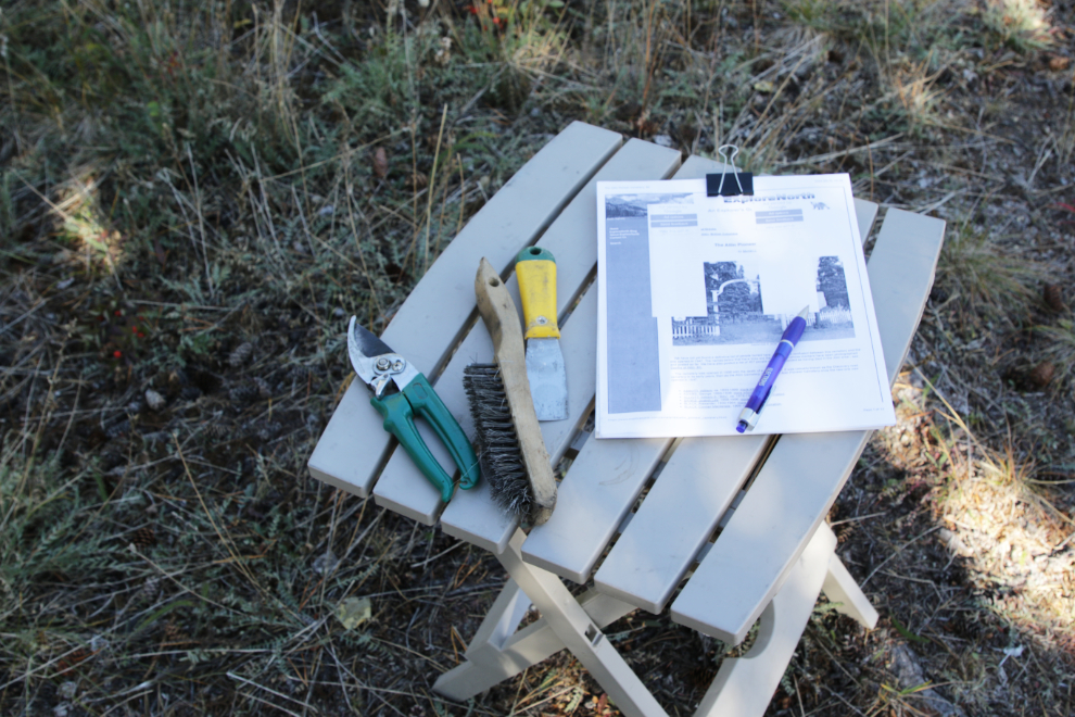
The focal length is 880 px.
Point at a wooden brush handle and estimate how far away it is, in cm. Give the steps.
Position in the image: (516, 385)
Endpoints: (483, 259), (546, 519)
Size in the image = sqrt((546 - 483)^2 + (519 - 259)^2) = 268 px
True size: about 21.2 cm
Depth = focal length * true size / size in the image = 880 * 21.2 / 268 = 69.6 cm
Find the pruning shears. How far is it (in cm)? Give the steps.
Position in the image: (408, 405)
Endpoints: (350, 325), (469, 488)
Size in the image = sqrt((469 - 350)^2 + (488 - 325)^2) = 202 px
True size: about 16.2 cm
Depth = focal length * true size / size in the image = 880 * 16.2 / 202 = 70.6 cm
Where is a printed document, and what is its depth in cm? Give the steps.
Position in the image: (733, 309)
Endpoints: (598, 287), (879, 335)
Size in the image = sqrt((879 - 598)^2 + (335 - 287)^2) = 285 px
True size: about 24.3 cm
Depth = focal length * true size / size in the image = 880 * 24.3 / 285 = 75.0 cm
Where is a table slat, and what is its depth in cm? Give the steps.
Position in the image: (808, 456)
Endpoints: (710, 632), (938, 222)
Size in the image = sqrt((938 - 710)^2 + (632 - 222)^2) = 469 px
True size: about 35.6 cm
Depth = focal length * true size / size in the image = 880 * 35.6 / 469 = 66.8 cm
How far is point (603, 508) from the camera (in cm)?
66.6
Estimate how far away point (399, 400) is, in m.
0.707
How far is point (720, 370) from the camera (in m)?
0.721
